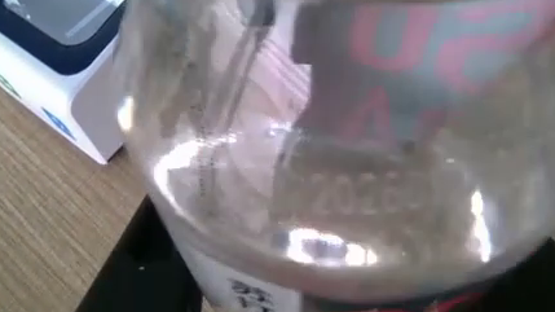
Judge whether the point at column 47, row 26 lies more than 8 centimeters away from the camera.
Yes.
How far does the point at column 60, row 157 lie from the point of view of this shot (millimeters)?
Around 222 millimeters.
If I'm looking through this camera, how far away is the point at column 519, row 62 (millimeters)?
Its depth is about 213 millimeters.
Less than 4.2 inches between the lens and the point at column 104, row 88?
No.
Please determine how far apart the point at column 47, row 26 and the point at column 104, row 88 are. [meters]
About 0.039 meters.
